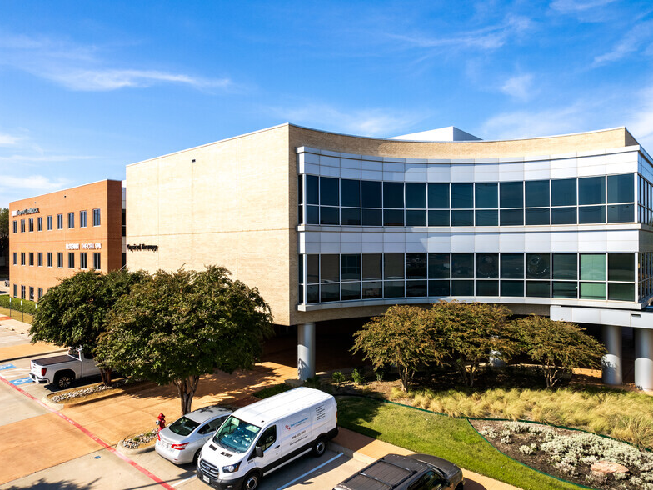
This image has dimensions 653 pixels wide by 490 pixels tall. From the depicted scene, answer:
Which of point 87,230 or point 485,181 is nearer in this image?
point 485,181

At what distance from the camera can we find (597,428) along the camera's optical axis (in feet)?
47.8

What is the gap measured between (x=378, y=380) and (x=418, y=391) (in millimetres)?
2647

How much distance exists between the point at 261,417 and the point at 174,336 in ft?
15.3

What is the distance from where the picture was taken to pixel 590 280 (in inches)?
844

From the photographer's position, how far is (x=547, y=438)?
14036 mm

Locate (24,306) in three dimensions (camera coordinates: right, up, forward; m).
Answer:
(-30.62, -6.21, 43.44)

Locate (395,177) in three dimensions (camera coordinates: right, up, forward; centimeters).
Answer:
(382, 377, 2357)

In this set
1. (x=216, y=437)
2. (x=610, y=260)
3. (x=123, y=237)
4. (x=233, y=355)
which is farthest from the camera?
(x=123, y=237)

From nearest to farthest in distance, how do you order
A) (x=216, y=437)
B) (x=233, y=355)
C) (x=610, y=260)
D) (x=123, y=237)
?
(x=216, y=437), (x=233, y=355), (x=610, y=260), (x=123, y=237)

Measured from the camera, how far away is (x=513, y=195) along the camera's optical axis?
76.2 feet

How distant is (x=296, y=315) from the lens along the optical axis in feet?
70.7

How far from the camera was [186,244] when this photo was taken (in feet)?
89.7

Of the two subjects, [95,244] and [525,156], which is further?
[95,244]

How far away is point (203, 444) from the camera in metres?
13.6

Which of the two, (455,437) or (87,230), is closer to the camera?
(455,437)

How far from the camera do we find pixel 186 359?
15250 millimetres

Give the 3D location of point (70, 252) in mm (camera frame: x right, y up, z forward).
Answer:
(-24165, -741, 40379)

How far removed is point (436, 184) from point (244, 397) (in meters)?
15.1

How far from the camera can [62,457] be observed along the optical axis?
46.5ft

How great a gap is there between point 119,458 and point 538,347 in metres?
17.1

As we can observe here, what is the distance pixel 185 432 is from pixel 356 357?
14.3m

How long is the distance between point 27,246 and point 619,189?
5510 centimetres
